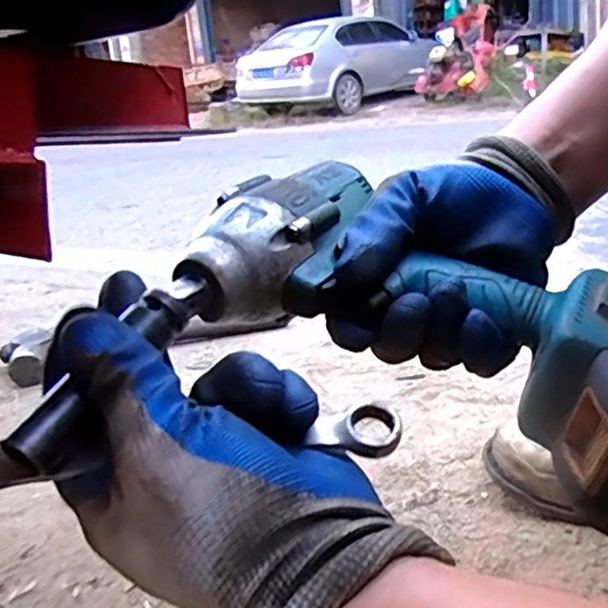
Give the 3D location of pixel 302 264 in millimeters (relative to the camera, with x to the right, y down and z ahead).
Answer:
(0, -18, 288)

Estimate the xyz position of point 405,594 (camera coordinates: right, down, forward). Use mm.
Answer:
(26, 74, 168)

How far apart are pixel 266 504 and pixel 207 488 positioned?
1.7cm

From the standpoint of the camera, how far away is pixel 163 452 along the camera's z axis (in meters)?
0.19

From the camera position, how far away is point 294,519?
18.8cm

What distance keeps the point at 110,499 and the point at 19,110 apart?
11.8 centimetres

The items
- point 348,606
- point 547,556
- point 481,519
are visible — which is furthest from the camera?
point 481,519

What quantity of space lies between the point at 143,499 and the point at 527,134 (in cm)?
25.4

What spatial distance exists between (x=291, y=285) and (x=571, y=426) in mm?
130

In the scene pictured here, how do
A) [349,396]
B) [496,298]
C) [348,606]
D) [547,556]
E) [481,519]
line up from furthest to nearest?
[349,396], [481,519], [547,556], [496,298], [348,606]

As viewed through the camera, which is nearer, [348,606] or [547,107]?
[348,606]

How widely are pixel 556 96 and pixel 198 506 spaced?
0.27 metres

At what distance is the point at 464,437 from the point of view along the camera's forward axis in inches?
21.45

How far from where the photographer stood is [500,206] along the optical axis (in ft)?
1.00

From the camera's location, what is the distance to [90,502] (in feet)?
0.73

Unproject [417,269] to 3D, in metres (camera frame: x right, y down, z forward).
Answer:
(0.053, -0.016, 0.298)

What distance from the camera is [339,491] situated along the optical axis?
0.20 meters

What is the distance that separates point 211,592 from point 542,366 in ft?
0.49

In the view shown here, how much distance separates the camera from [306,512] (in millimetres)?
190

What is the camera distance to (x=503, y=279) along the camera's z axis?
0.30 m

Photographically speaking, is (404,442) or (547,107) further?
(404,442)

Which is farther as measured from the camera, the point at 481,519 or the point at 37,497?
the point at 37,497

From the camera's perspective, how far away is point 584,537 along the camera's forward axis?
15.88 inches
